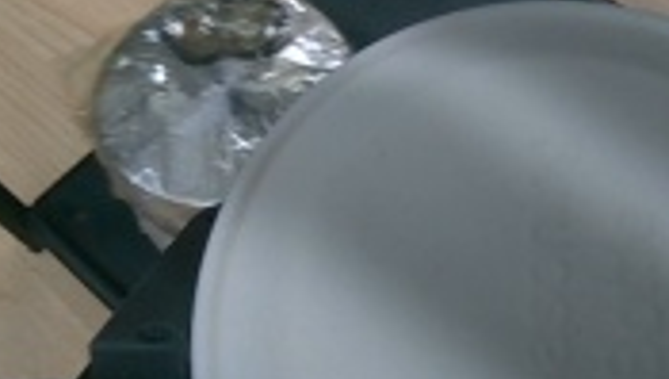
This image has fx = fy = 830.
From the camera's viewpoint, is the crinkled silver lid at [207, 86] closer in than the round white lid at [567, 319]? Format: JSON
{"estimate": false}
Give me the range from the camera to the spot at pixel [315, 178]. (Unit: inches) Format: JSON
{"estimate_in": 3}
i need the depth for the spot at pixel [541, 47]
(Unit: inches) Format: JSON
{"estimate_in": 3}
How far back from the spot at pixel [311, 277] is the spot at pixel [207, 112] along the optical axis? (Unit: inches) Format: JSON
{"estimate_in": 4}
